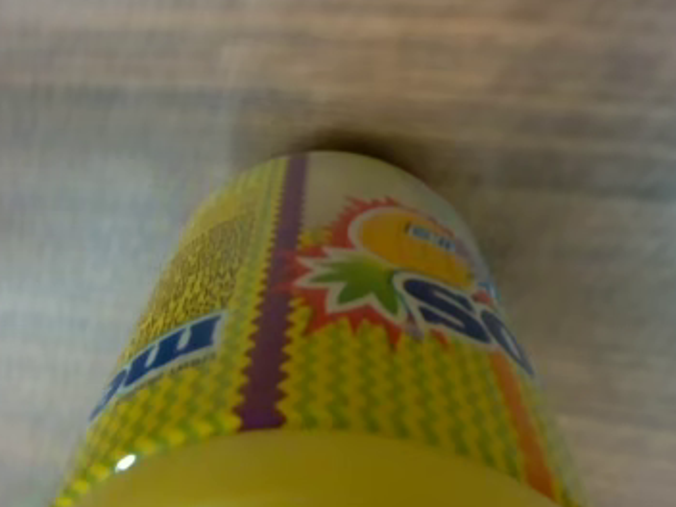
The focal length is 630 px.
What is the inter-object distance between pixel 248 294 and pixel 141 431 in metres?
0.020

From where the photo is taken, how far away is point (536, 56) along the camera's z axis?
0.094 m

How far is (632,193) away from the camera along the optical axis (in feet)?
0.350

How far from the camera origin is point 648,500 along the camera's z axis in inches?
6.57

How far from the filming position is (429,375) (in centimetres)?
6.4

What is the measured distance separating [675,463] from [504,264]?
7.9 centimetres

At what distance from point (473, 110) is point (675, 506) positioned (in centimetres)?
13.1

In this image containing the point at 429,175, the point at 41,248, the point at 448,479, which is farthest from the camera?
the point at 41,248

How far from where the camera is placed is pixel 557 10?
0.294 feet

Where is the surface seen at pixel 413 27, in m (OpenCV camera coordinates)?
(0.011, -0.034, 0.095)

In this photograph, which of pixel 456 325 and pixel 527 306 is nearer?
pixel 456 325

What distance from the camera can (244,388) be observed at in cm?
6.1

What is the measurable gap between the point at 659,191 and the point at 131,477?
0.094m

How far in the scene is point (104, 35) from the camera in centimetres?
10.4

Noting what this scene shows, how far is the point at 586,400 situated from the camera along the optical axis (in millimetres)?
144

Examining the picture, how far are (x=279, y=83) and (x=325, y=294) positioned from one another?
0.047m

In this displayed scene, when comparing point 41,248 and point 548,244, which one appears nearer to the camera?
point 548,244

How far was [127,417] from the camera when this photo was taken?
65 mm

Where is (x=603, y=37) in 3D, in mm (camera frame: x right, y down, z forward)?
(39, -31, 91)

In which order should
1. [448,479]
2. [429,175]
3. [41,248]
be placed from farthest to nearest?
[41,248] > [429,175] > [448,479]

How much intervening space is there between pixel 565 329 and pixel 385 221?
0.062 m

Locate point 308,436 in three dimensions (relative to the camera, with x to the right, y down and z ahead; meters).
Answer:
(-0.003, 0.016, 0.055)

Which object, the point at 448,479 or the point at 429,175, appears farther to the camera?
the point at 429,175
